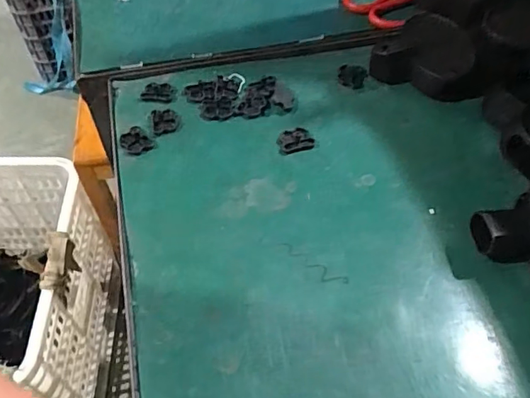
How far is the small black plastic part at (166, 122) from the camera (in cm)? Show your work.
Endpoints: (151, 122), (179, 122)
Actual size ≈ 2.7 cm
Size in the image = 179 - 151 = 28 px
Focal length ≈ 500 px
Depth = focal length * actual size / size in the image = 500 * 2.7 / 28 = 48.2 cm
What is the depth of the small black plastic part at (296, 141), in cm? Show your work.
Endpoints: (278, 146), (313, 137)
Actual size ≈ 3.5 cm
Size in the image = sqrt((313 - 278)^2 + (146 - 137)^2) = 36 px
Depth = focal length * actual size / size in the image = 500 * 3.5 / 36 = 48.6 cm
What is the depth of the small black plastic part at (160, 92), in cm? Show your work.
Endpoints: (140, 94), (175, 96)
Actual size ≈ 3.6 cm
Size in the image = sqrt((175 - 140)^2 + (96 - 94)^2) = 35 px
Depth = focal length * actual size / size in the image = 500 * 3.6 / 35 = 51.4 cm
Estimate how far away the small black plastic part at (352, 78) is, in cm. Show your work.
Endpoints: (337, 75), (368, 75)
Actual size ≈ 3.2 cm
Size in the image = 368 - 337 = 31 px
Depth = focal length * actual size / size in the image = 500 * 3.2 / 31 = 51.6 cm
